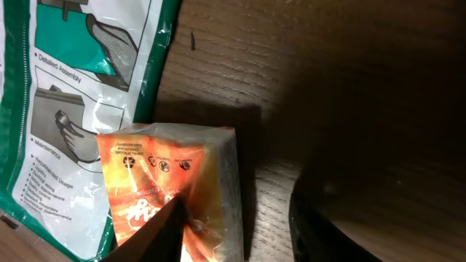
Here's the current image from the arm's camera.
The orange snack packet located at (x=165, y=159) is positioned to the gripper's left.
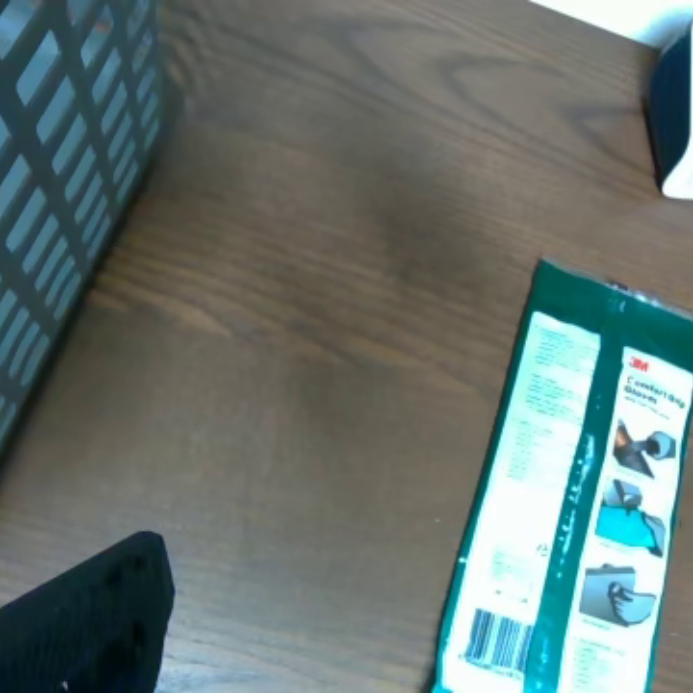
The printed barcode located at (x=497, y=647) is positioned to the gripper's right.
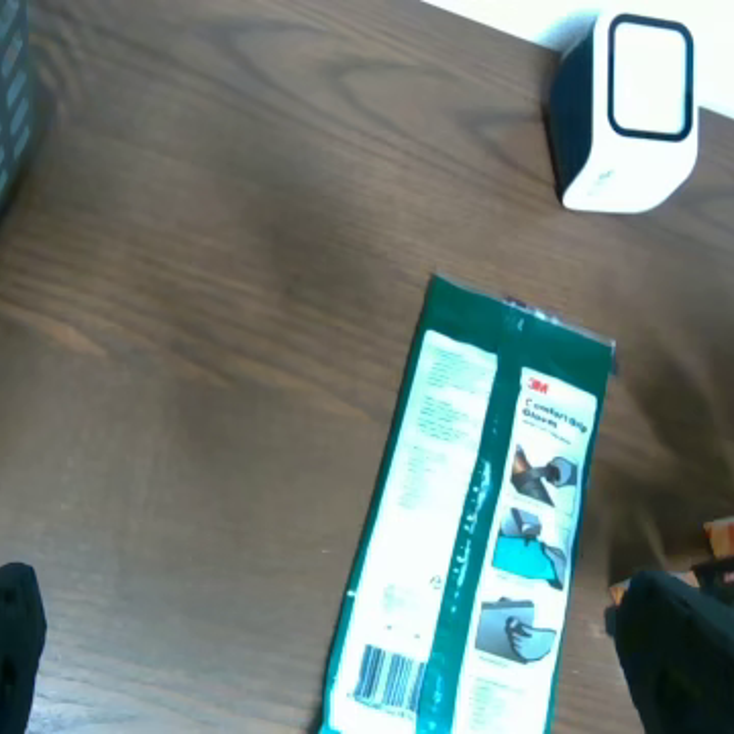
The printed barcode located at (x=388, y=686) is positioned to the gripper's right.
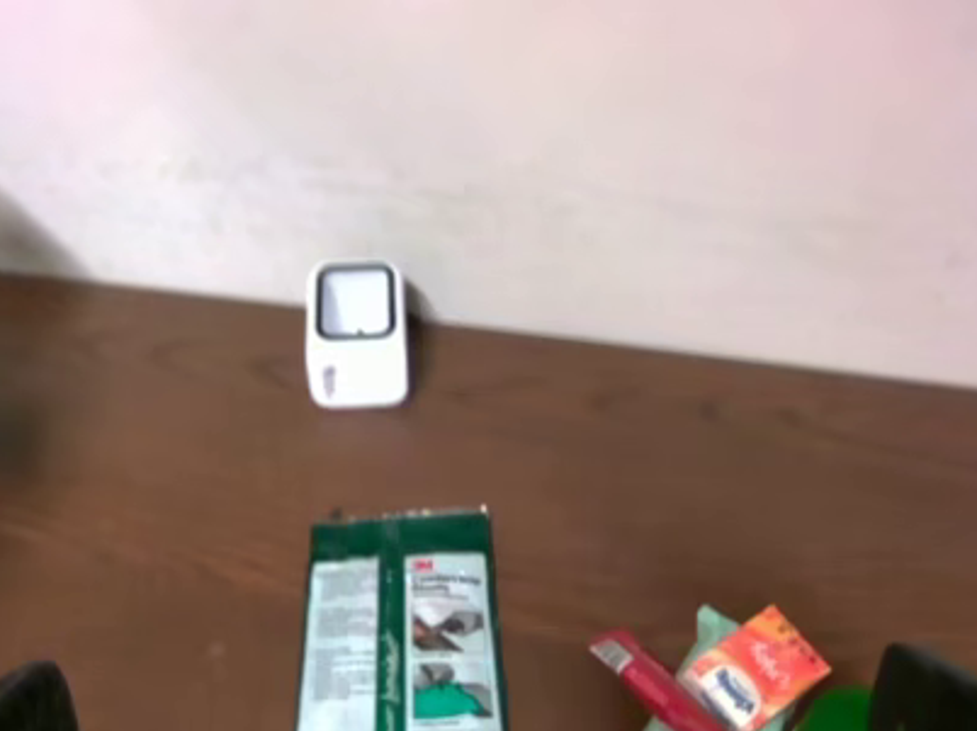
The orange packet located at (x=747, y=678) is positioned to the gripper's right.
